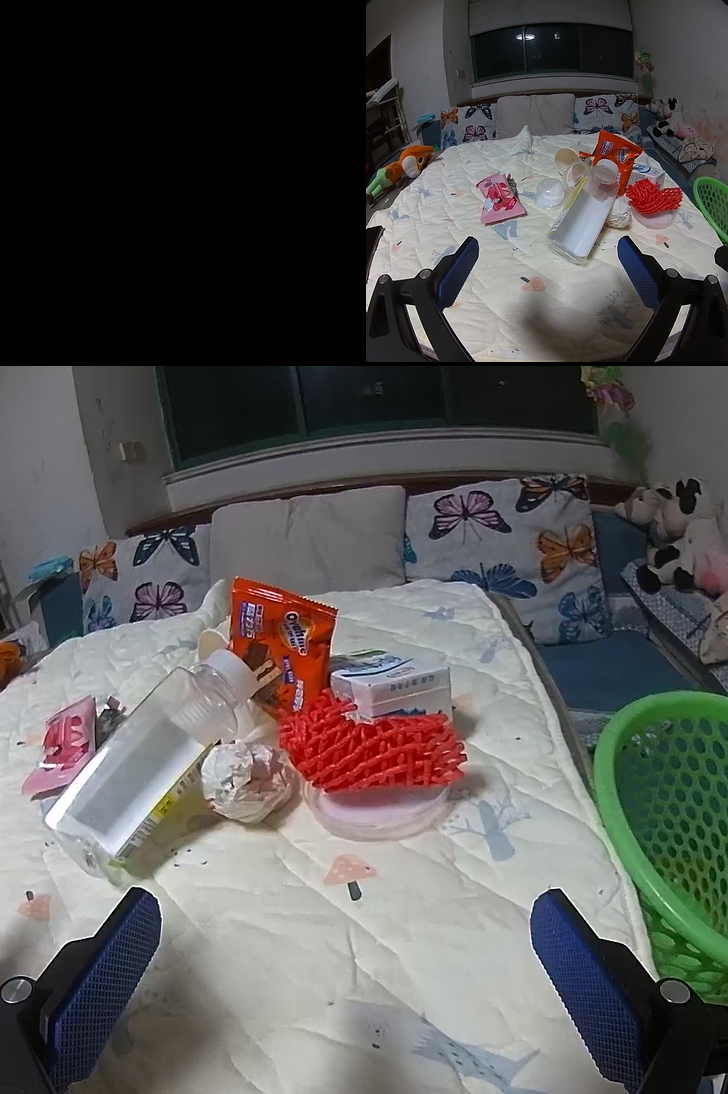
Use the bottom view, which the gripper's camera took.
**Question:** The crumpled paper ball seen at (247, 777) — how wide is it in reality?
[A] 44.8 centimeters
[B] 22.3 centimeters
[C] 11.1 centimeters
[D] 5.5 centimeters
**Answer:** D

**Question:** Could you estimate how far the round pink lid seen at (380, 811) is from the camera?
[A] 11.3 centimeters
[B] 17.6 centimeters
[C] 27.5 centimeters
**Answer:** C

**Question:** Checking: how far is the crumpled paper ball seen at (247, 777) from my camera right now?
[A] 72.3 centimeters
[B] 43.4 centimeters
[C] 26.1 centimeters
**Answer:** C

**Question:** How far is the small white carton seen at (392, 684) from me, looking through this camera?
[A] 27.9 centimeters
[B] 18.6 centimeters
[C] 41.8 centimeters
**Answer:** A

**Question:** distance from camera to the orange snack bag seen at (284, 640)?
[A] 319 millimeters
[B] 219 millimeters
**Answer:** A

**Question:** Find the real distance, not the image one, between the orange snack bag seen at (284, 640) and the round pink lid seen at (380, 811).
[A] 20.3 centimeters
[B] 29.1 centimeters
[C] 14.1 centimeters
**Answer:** C

